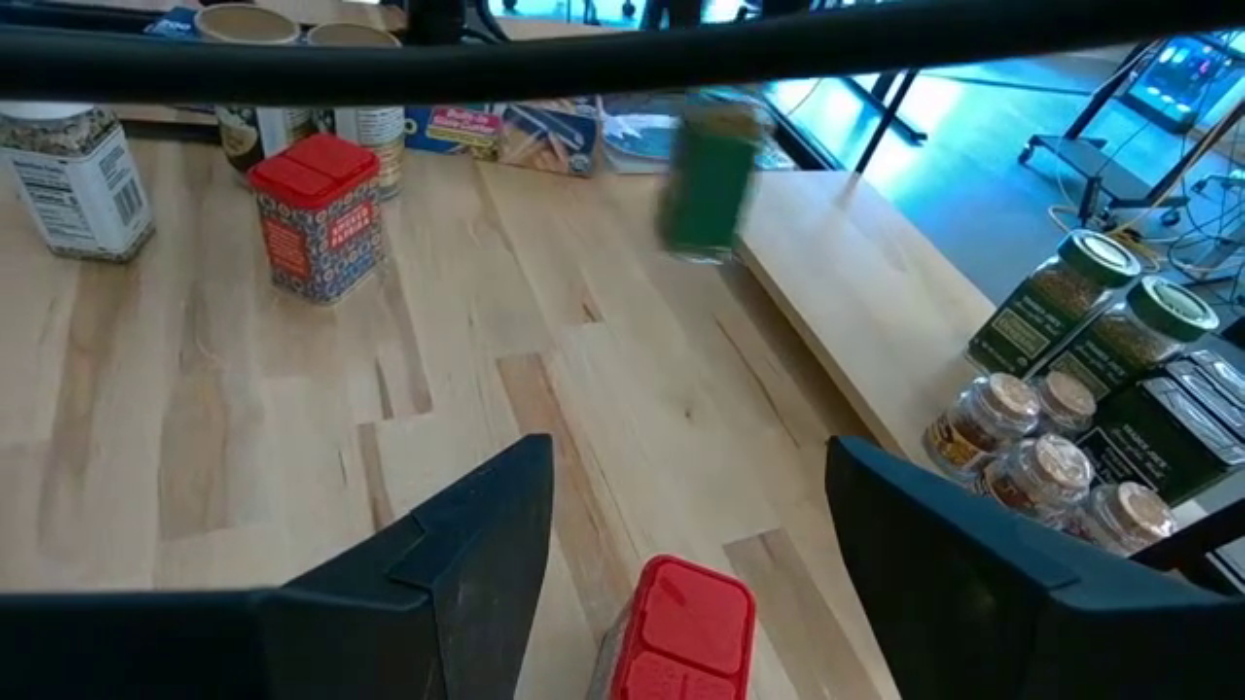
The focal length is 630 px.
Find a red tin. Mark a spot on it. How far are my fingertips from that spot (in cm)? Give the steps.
Where the fingertips would meet: at (696, 461), depth ≈ 10.9 cm
Red tin: at (685, 627), depth ≈ 23.4 cm
Ahead = object depth - fingertip depth = 23.4 - 10.9 = 12.5 cm
Right of the fingertips ≈ 0.8 cm
Down from the fingertips ≈ 8.3 cm
Total distance = √(ahead² + right² + down²) = √(12.5² + 0.8² + 8.3²) = 15.0 cm
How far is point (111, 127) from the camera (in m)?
0.350
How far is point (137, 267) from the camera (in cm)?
38.4
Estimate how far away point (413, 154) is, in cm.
53.6
